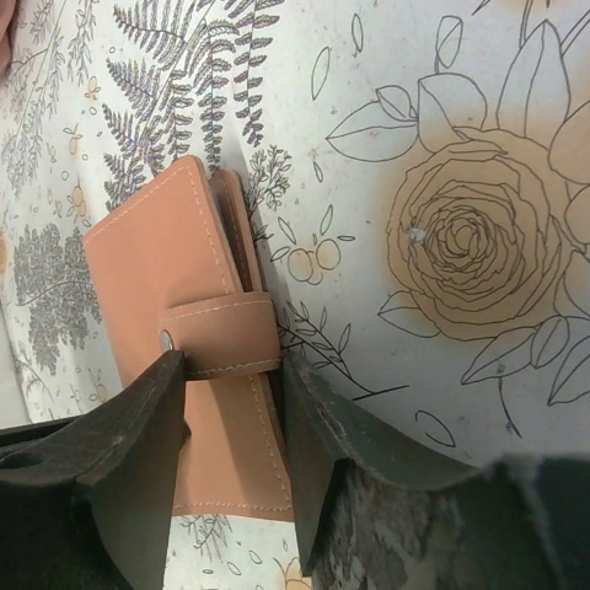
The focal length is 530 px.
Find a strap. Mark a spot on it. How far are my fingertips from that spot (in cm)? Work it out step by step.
Where the fingertips would meet: pixel (233, 366), depth: about 14.9 cm
Strap: pixel (221, 328), depth: about 14.3 cm
Forward = object depth - fingertip depth = 14.3 - 14.9 = -0.6 cm
Right of the fingertips: about -0.3 cm
Down from the fingertips: about -1.1 cm
Straight-line distance = sqrt(forward^2 + right^2 + down^2) = sqrt((-0.6)^2 + (-0.3)^2 + (-1.1)^2) = 1.3 cm
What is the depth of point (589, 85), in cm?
9.0
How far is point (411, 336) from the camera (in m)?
0.122
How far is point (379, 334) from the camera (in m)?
0.129
